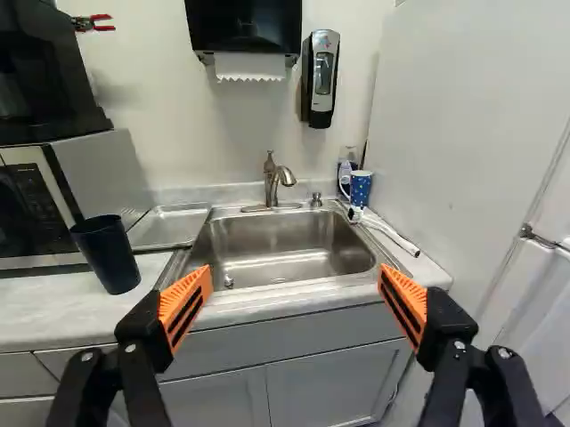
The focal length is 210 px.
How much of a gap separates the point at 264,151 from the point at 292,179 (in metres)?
0.291

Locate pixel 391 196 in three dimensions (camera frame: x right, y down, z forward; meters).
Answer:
(0.326, -0.090, 0.696)

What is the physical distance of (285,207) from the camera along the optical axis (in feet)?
2.725

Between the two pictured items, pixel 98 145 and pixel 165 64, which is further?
pixel 165 64

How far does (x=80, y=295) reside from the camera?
0.446 m

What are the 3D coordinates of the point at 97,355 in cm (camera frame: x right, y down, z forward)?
(-9.7, 6.5, 10.0)

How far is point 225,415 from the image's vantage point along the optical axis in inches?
21.71

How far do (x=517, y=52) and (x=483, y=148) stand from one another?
6.09 inches

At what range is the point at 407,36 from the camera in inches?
22.09

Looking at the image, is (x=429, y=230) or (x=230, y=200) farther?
(x=230, y=200)

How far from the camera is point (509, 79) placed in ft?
1.101

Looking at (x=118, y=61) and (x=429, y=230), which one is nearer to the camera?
(x=429, y=230)

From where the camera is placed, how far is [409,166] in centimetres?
60.3

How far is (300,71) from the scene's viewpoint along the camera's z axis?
0.727 metres

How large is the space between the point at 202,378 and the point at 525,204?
2.355 ft

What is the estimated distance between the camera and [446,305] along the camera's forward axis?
0.119 metres

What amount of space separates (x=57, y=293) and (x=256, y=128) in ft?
2.394
